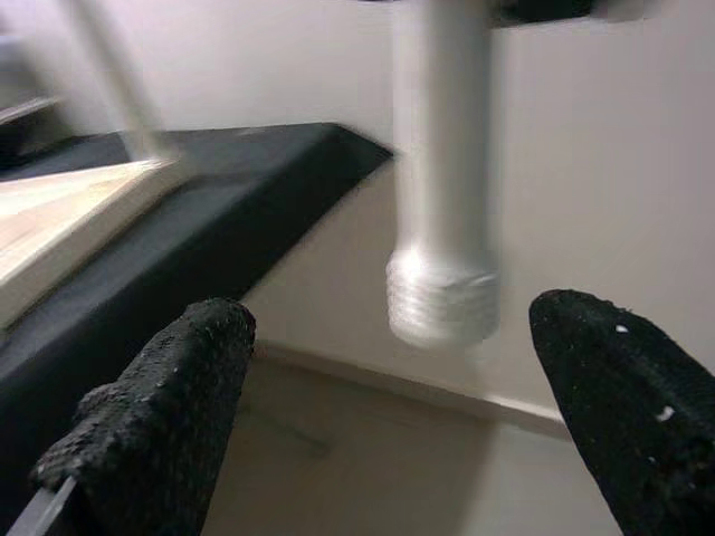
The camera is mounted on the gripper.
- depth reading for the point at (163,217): 50 cm.
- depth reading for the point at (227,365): 8 cm.
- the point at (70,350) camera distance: 34 cm.
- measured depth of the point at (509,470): 86 cm.
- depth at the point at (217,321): 8 cm.
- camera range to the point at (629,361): 7 cm.
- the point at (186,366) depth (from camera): 7 cm.
